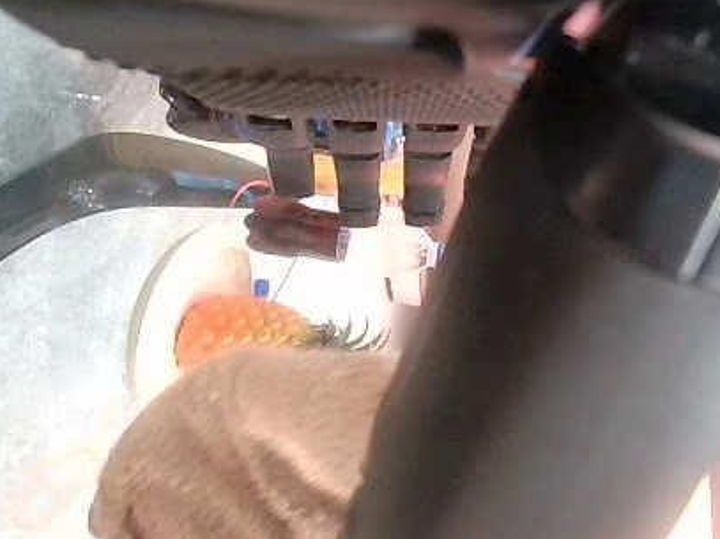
Distance of point column 623, row 455 from camera < 10 centimetres? Answer: yep
Tell me the distance between the camera and point column 41, row 262. Round it. Spell it out. Answer: sixty-three centimetres
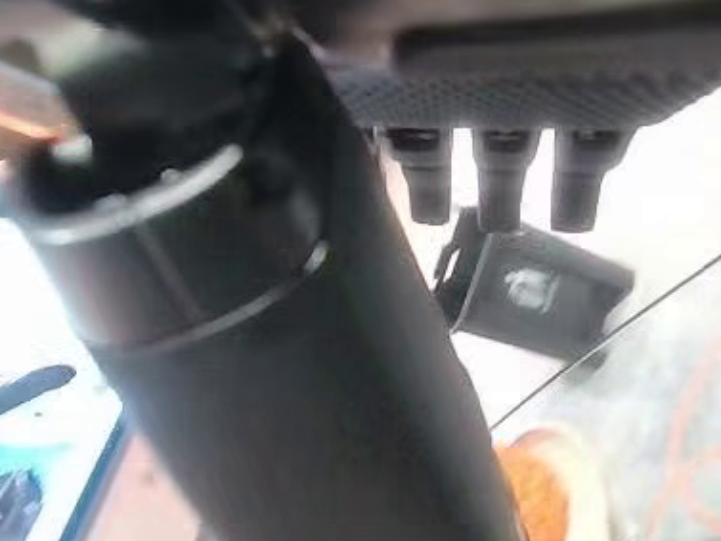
Distance of point column 331, row 23 from camera < 3 centimetres? Answer: nope
Tell me the distance between the camera and point column 352, row 517. Round it. Spell it out. Answer: eight centimetres
